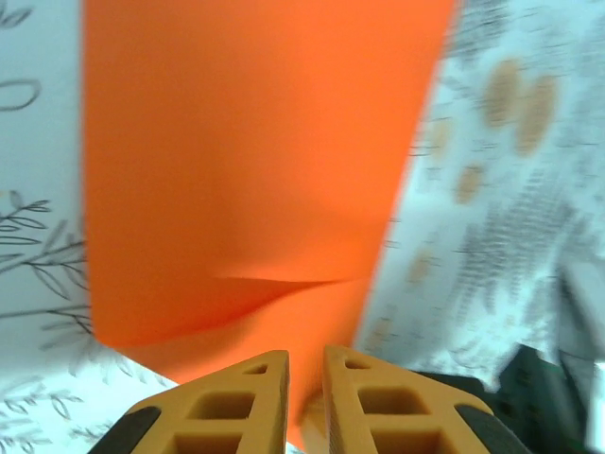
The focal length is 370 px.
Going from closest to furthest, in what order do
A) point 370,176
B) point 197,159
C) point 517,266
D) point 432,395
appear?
point 432,395, point 197,159, point 370,176, point 517,266

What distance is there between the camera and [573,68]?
0.612 feet

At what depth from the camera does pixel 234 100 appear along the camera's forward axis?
87mm

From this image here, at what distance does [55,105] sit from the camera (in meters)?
0.067

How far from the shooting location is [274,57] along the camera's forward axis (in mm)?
89

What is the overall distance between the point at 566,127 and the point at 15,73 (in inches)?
9.83

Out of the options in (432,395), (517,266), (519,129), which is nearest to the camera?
(432,395)

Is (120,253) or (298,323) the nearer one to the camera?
(120,253)

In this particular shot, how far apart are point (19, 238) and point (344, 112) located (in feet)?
0.276

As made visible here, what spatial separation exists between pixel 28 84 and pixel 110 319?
0.052m

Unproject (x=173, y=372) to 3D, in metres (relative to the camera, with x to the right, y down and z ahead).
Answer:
(-0.035, 0.041, 0.104)

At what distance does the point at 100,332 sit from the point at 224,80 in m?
0.065

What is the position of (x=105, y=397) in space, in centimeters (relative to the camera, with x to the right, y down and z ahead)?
(-4.9, 4.4, 9.4)

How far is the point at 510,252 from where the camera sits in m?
0.225

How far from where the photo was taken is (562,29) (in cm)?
16.7

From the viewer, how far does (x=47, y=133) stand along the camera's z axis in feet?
0.221

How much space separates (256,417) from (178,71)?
0.068m

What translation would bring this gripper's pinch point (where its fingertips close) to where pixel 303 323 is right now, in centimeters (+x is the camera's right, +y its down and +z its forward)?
(0.0, -0.2, 3.5)

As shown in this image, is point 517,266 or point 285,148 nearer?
point 285,148

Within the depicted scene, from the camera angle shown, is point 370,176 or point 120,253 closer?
point 120,253

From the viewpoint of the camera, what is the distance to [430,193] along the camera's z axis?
0.149m

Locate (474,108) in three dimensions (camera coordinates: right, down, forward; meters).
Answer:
(0.069, -0.047, 0.146)

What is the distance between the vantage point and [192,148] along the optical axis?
8.5 cm

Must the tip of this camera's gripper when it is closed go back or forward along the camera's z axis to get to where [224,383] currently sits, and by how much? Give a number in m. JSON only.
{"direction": "back", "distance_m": 0.021}

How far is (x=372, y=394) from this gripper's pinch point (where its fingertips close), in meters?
0.025

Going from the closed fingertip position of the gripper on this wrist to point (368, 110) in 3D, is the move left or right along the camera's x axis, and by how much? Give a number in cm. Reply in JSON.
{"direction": "right", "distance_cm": 1.9}

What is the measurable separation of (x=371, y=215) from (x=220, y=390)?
0.264 ft
